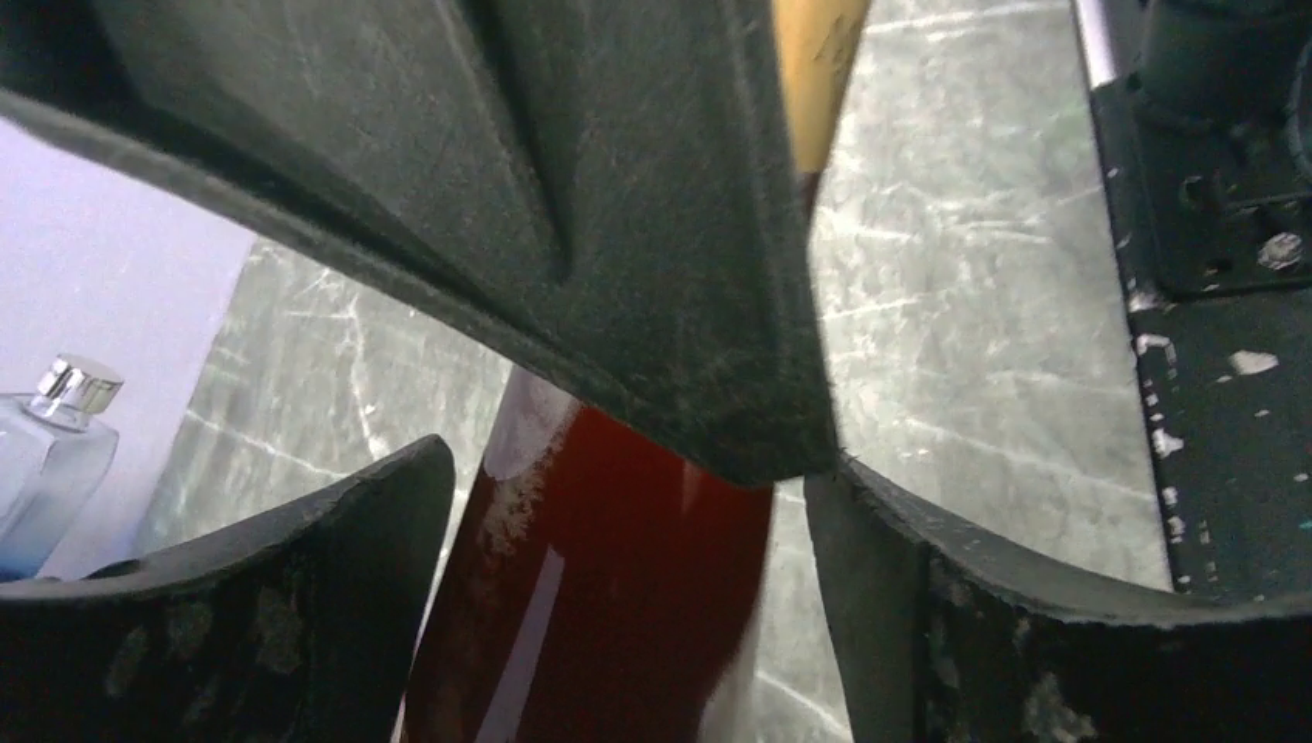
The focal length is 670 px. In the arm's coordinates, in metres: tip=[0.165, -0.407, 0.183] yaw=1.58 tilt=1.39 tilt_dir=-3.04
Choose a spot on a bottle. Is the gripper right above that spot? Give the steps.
Bottle: at (56, 445)
Spot straight below the gripper: (826, 584)
Error right in the image ≈ -0.383 m
Error up in the image ≈ 0.079 m
Image right, in the arm's axes = (cos(yaw), sin(yaw)) = (cos(1.58), sin(1.58)) = (-0.009, 1.000)
Image up, in the arm's axes = (-sin(yaw), cos(yaw)) = (-1.000, -0.009)
Move = error right × image right + error up × image up = -0.383 × (-0.009, 1.000) + 0.079 × (-1.000, -0.009) = (-0.076, -0.384) m
Goal = tip + move = (0.165, -0.407) + (-0.076, -0.384) = (0.089, -0.791) m
Distance to move = √((-0.076)² + (-0.384)²) = 0.391 m
Lined up (within 0.02 m)? 0.391 ≥ 0.02, so no
